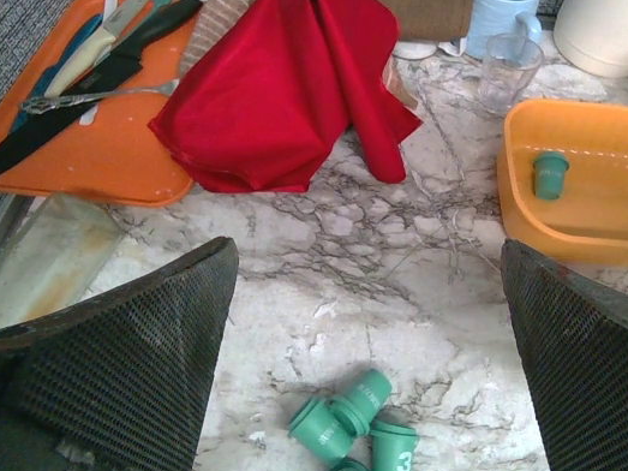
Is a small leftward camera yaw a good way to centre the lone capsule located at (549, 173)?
no
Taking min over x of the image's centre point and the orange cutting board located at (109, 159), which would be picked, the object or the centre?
the object
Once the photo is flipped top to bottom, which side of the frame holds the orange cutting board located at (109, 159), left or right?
left
